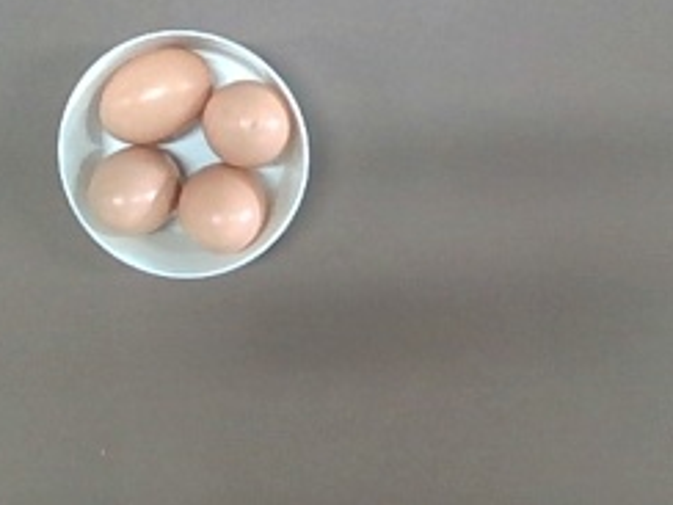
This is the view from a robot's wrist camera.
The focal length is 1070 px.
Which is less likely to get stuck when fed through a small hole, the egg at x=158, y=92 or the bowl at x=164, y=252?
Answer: The egg.
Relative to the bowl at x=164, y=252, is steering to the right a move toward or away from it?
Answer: Away from.
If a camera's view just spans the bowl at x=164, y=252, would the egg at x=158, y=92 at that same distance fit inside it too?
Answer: Yes.
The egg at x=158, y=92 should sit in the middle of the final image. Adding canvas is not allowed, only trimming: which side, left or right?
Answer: Right.
